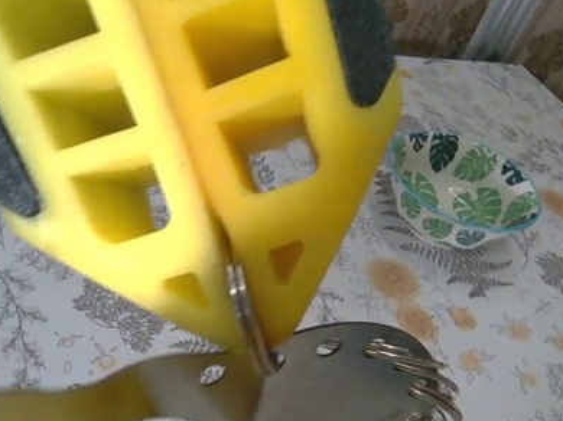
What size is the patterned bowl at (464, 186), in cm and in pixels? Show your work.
Physical span ≈ 11.9 cm
Opposite edges: (392, 179), (541, 206)
Apparent span = √((541 - 392)² + (206 - 179)²) = 151 px
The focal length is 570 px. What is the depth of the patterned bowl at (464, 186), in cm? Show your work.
Depth = focal length × physical span / apparent span = 570 × 11.9 / 151 = 44.9 cm
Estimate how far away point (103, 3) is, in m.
0.06
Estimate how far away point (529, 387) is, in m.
0.38
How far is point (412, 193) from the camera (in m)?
0.42
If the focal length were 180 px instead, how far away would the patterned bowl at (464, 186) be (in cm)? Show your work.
Depth = focal length × physical span / apparent span = 180 × 11.9 / 151 = 14.2 cm
